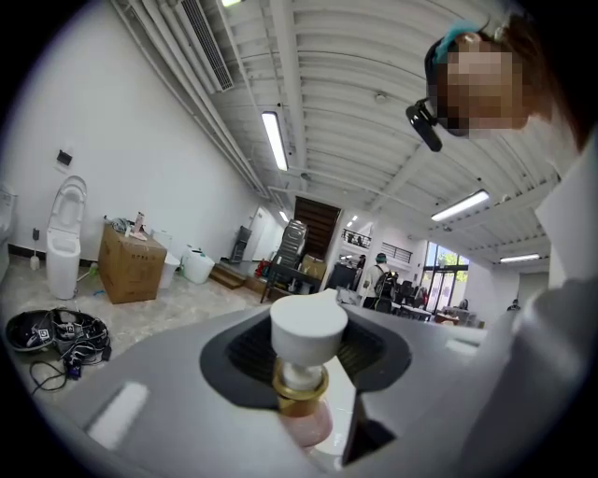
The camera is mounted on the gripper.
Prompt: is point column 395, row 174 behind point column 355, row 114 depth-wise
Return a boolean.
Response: True

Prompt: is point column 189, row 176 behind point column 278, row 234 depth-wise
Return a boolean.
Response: False

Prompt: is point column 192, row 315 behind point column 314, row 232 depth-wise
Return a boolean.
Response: False

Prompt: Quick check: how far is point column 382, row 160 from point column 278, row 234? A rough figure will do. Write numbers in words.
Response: Fifteen feet

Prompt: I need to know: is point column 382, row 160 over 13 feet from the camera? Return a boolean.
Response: False

